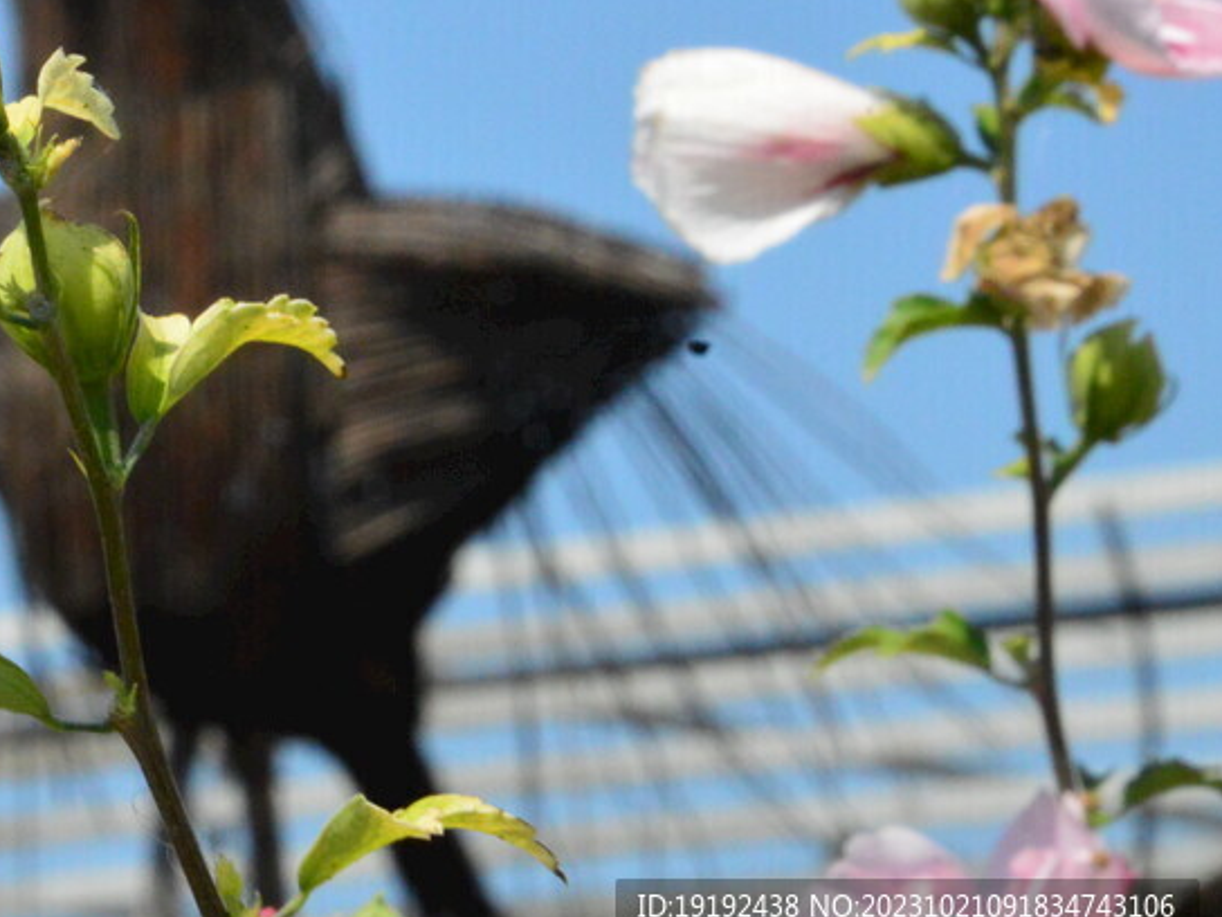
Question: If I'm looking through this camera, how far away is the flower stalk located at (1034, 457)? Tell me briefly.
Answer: Close to 674 millimeters.

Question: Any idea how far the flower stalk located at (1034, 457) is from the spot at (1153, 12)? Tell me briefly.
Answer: roughly 87 millimeters

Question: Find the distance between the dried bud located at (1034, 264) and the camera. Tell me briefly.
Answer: About 659 millimeters from the camera.

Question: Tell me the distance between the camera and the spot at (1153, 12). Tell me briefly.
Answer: About 639 millimeters from the camera.

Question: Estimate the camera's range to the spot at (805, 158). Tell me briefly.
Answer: 689 millimeters.

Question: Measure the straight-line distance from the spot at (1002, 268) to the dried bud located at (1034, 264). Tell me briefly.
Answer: 6 millimeters

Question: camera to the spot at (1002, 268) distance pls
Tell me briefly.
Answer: 662 millimeters or so.

